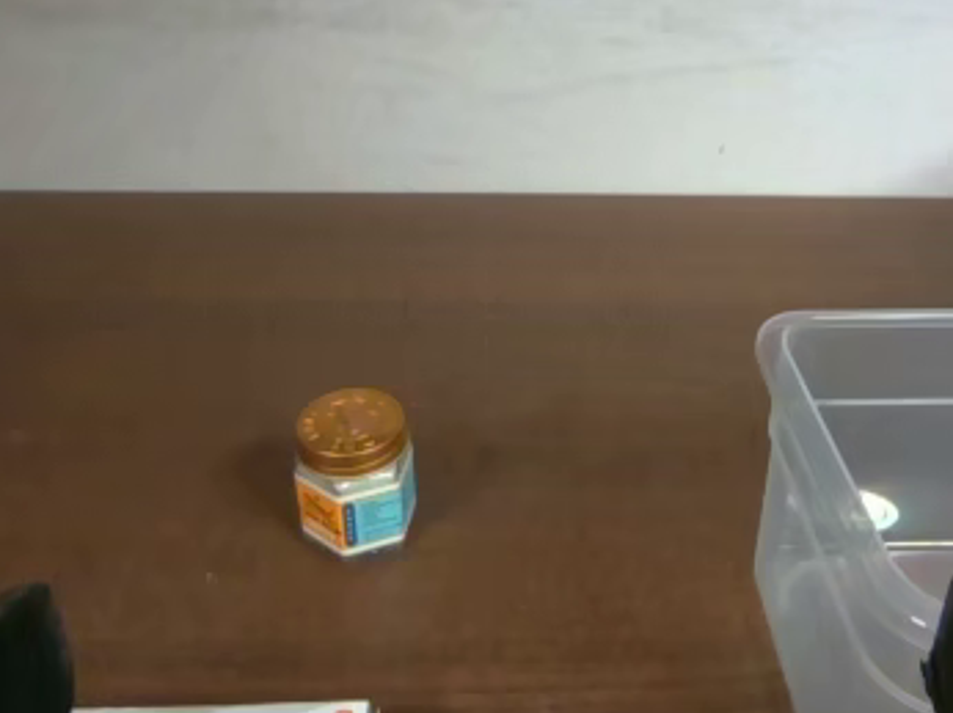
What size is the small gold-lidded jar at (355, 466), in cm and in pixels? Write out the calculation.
Actual size ≈ 6.1 cm
Opposite edges: (355, 389), (355, 554)
Apparent size = 554 - 389 = 165 px
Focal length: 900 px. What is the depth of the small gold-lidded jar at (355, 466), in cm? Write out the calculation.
Distance = focal length · actual size / apparent size = 900 · 6.1 / 165 = 33.3 cm
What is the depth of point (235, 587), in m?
0.322
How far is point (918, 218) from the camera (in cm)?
60.9
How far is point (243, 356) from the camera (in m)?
0.453
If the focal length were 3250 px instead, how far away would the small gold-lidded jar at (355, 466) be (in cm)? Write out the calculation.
Distance = focal length · actual size / apparent size = 3250 · 6.1 / 165 = 120.2 cm
